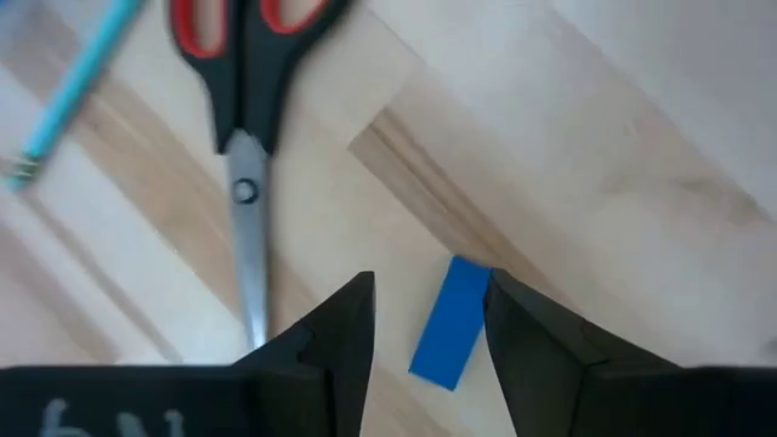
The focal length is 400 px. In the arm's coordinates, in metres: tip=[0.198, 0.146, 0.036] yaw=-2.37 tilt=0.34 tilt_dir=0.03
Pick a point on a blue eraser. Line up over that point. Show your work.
Blue eraser: pixel (448, 322)
Going straight down, the gripper lands at: (448, 255)
Gap right in the image ≈ 0.002 m
Gap up in the image ≈ -0.025 m
Image right, in the arm's axes = (cos(yaw), sin(yaw)) = (cos(-2.37), sin(-2.37)) = (-0.717, -0.697)
Image up, in the arm's axes = (-sin(yaw), cos(yaw)) = (0.697, -0.717)
Move = gap right × image right + gap up × image up = 0.002 × (-0.717, -0.697) + (-0.025) × (0.697, -0.717) = (-0.019, 0.017) m
New position = tip + move = (0.198, 0.146) + (-0.019, 0.017) = (0.179, 0.163) m
Length of the move = √((-0.019)² + 0.017²) = 0.025 m
Lined up already (within 0.02 m)? 0.025 ≥ 0.02, so no
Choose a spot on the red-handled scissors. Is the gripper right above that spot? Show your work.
Red-handled scissors: pixel (243, 73)
Going straight down, the gripper lands at: (448, 255)
Gap right in the image ≈ -0.078 m
Gap up in the image ≈ 0.069 m
Image right, in the arm's axes = (cos(yaw), sin(yaw)) = (cos(-2.37), sin(-2.37)) = (-0.717, -0.697)
Image up, in the arm's axes = (-sin(yaw), cos(yaw)) = (0.697, -0.717)
Move = gap right × image right + gap up × image up = -0.078 × (-0.717, -0.697) + 0.069 × (0.697, -0.717) = (0.104, 0.005) m
New position = tip + move = (0.198, 0.146) + (0.104, 0.005) = (0.302, 0.151) m
Length of the move = √(0.104² + 0.005²) = 0.104 m
Lined up (within 0.02 m)? 0.104 ≥ 0.02, so no
